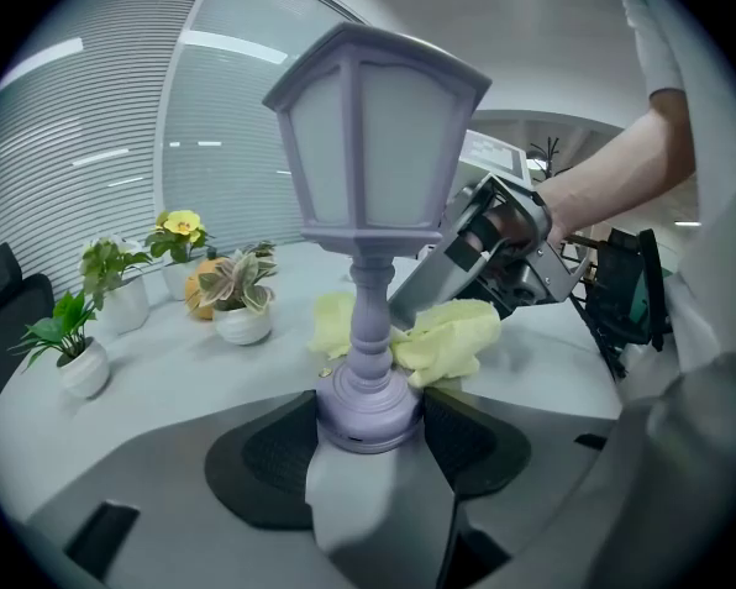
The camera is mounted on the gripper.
Question: In the actual world, the purple lantern lamp at (371, 152) is how far from pixel (348, 395)?
Answer: 10.4 cm

Question: Given pixel (290, 366) and the purple lantern lamp at (371, 152), return the one closer to the camera.
Answer: The purple lantern lamp at (371, 152)

Question: Depth reading at pixel (241, 392)?
Answer: 11.7 cm

Question: Compared with pixel (348, 395), is pixel (292, 384) closer to the camera? Yes or no?
Answer: No

Question: Depth of pixel (264, 141) from the viewer?
Answer: 61.3 cm

Question: Depth of pixel (306, 426) from the viewer?
Answer: 7.6 cm

Question: Estimate how far pixel (241, 392) lies from pixel (380, 330) in the physical scene.
Answer: 12.4 cm

Question: Camera-to-pixel (380, 330) range?
Answer: 7.9 cm

